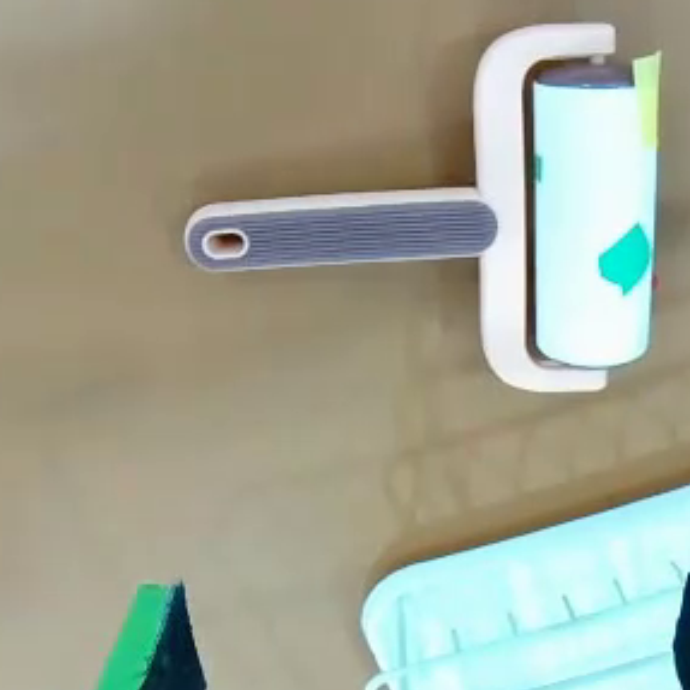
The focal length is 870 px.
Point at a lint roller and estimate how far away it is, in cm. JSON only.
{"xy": [595, 104], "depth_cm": 26.9}
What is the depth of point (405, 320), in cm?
34.2
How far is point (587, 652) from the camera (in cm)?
42.2
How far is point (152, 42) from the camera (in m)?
0.289
